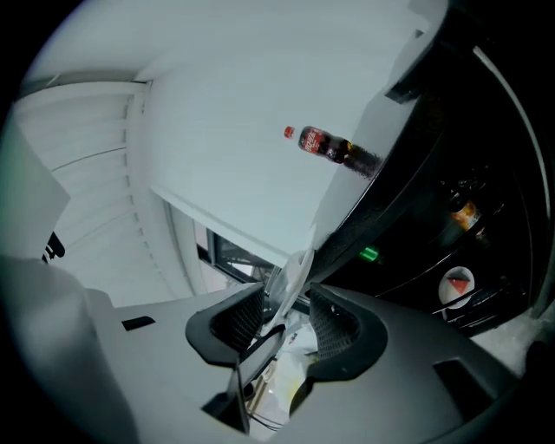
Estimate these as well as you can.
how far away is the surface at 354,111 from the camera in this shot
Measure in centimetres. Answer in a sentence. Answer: Its depth is about 32 centimetres.
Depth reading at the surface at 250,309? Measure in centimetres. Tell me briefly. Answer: Close to 8 centimetres.
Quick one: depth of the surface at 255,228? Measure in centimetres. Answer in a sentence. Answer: The surface at 255,228 sits about 67 centimetres away.
